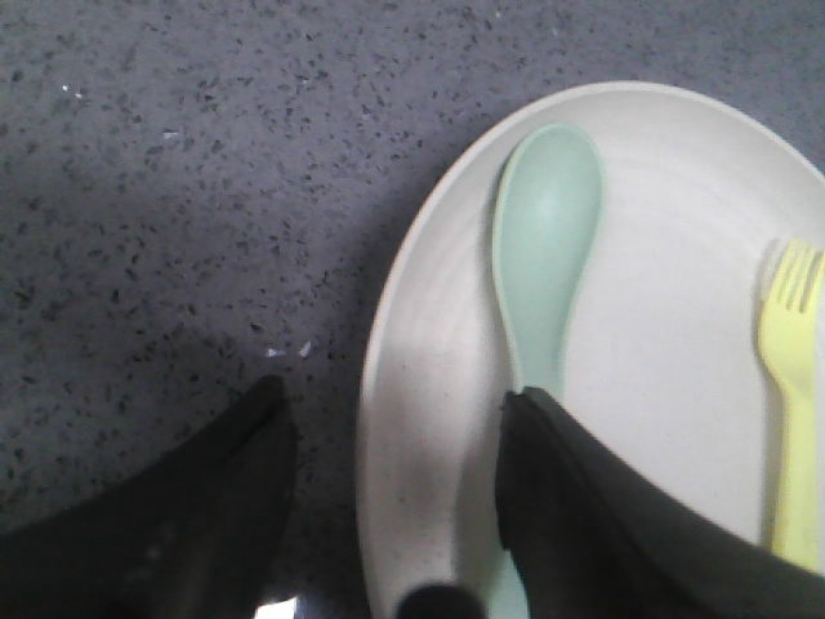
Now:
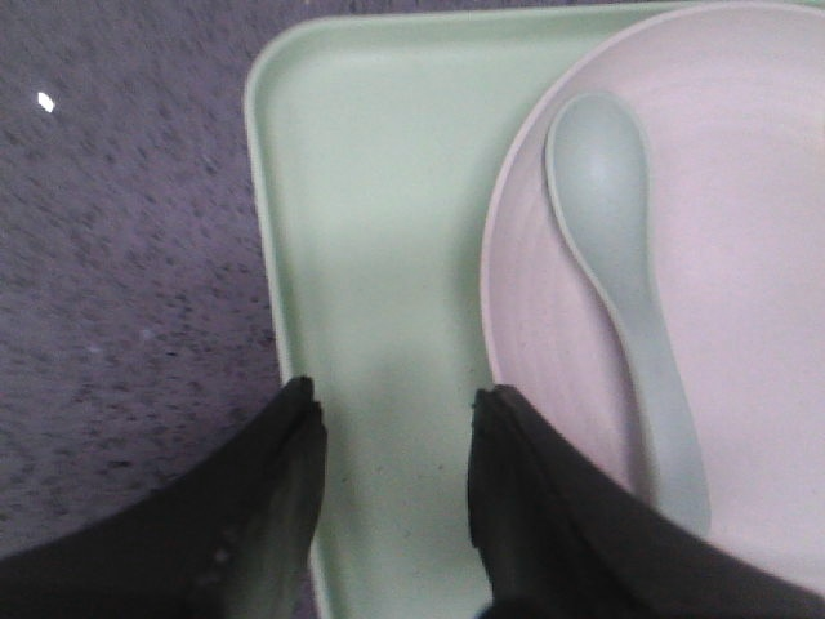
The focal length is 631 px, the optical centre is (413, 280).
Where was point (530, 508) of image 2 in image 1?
on the gripper
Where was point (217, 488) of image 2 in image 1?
on the gripper
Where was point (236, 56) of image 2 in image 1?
out of view
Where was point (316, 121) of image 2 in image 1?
out of view
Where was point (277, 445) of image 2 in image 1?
on the gripper
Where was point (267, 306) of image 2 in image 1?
out of view
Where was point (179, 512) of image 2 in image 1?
on the gripper
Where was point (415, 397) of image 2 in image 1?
out of view
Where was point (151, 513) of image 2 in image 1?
on the gripper
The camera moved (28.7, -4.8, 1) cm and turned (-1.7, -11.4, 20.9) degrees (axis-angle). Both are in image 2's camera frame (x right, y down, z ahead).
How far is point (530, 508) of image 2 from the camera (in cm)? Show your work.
Match in image 1: it moves with the camera, so can't triangulate
Depth by eye: about 8.9 cm
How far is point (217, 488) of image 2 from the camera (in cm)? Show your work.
Match in image 1: it moves with the camera, so can't triangulate
Depth by eye: about 8.0 cm
